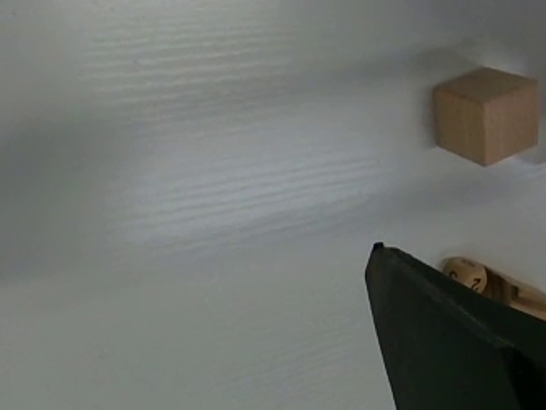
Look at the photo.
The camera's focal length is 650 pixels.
Tell me the distance from the camera to the surface at 474,37. Use inches. A rough figure will do.

It's roughly 11 inches from the lens.

Find the distance between the surface at 433,124 and the surface at 484,79. Use inches. A rough figure will do.

approx 1 inch

camera to the surface at 247,320 distance pls
Use inches. A rough figure will do.

11 inches from the camera.

Give me the depth of the surface at 214,257. Use inches. A rough figure will do.

Roughly 11 inches.

What is the depth value of the surface at 433,124 (inches)? A rough figure will do.

Roughly 12 inches.

Give me the range from the camera to the surface at 135,213. Use inches. A rough figure will do.

The depth is 10 inches.

what's the real distance the surface at 135,213 to the surface at 125,328
Use inches. A rough figure will do.

Just about 2 inches.

Could you estimate how far the surface at 484,79 is from the camera (inches)? A rough figure will do.

11 inches or so.

